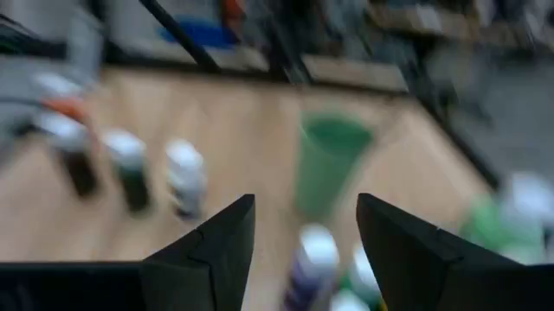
Prompt: What's the camera depth reading for point column 66, row 153? Measure in centimeters. Digits only.
Response: 29.0

Prompt: Let me know how far beyond point column 408, row 168 point column 520, row 136 sits along the viewing direction. Measure in centimeters. Digits only.
Response: 189.0

Prompt: What's the depth to point column 431, row 264? Measure in centimeters. Digits only.
Response: 6.2

Prompt: How far is point column 467, row 149 from where the picture was taken? Measure in centimeters. Digits only.
Response: 51.4

Prompt: is point column 274, row 202 nearer to camera compared to point column 536, row 108
(Y/N)
Response: Y

